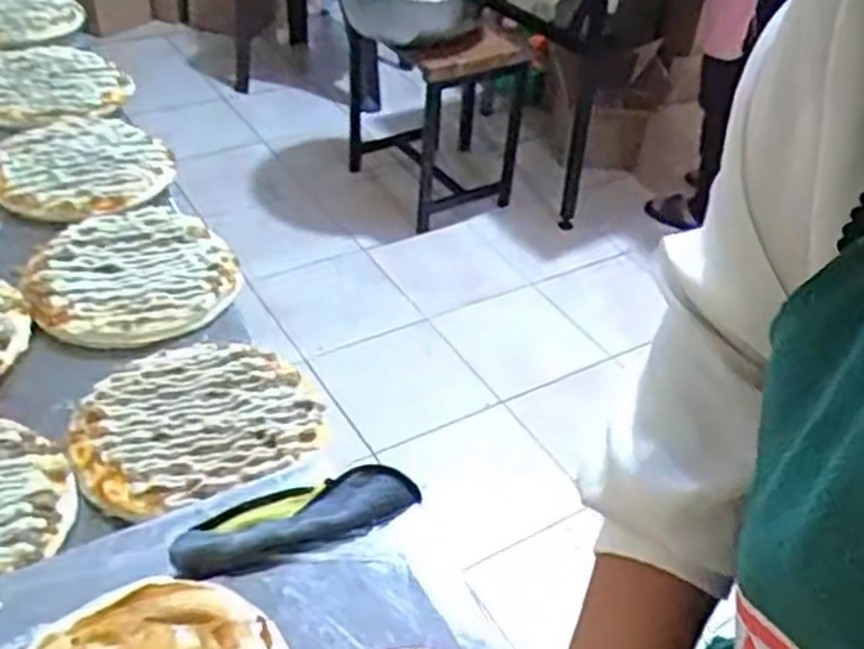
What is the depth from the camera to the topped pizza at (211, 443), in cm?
74.5
